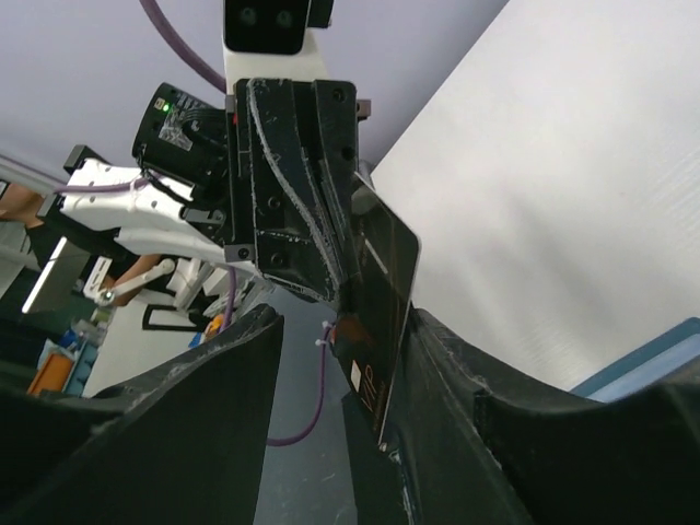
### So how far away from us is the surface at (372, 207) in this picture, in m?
roughly 0.144 metres

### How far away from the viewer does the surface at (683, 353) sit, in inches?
roughly 9.3 inches

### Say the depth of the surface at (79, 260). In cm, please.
roughly 91.9 centimetres

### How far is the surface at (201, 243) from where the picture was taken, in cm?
roughly 46.3 centimetres

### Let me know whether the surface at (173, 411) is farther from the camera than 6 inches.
no

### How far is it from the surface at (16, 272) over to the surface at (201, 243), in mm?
roughly 2542 millimetres

